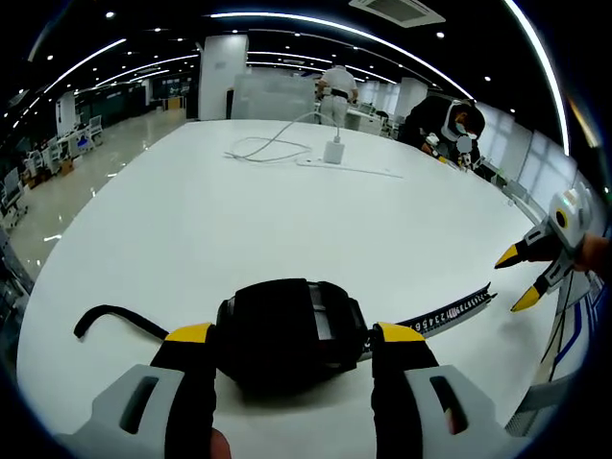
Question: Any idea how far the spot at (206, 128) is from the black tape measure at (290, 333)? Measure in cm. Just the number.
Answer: 83.4

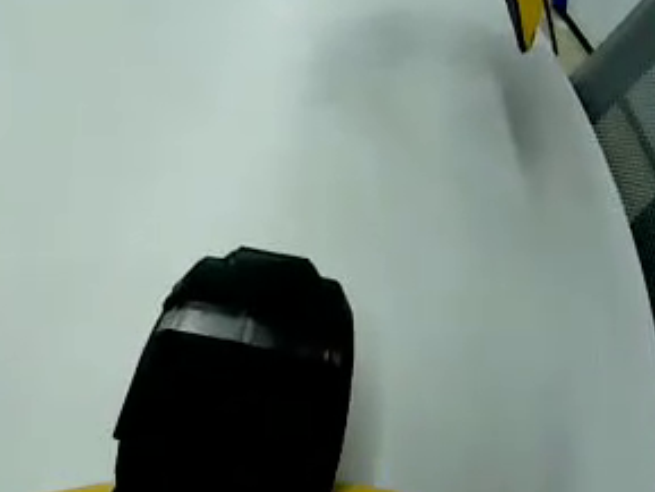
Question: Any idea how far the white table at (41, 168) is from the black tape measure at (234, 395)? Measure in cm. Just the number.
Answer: 20.6

